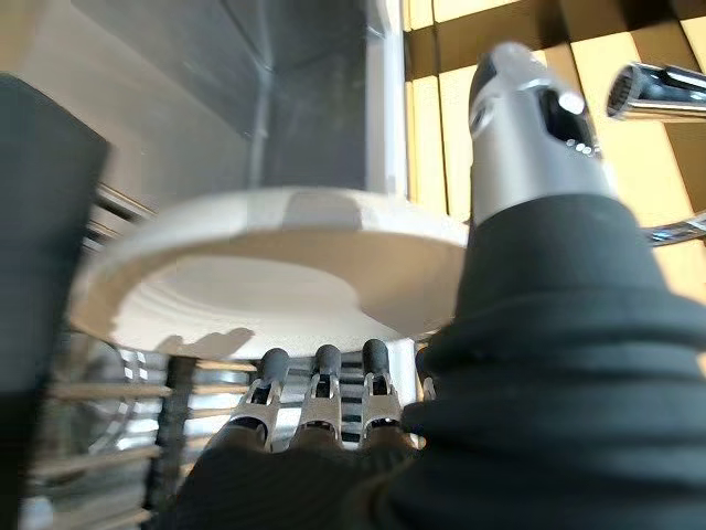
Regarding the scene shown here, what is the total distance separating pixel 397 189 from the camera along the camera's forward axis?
1.633 ft

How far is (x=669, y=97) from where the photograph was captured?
9.01 inches

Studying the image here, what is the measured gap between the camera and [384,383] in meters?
0.119
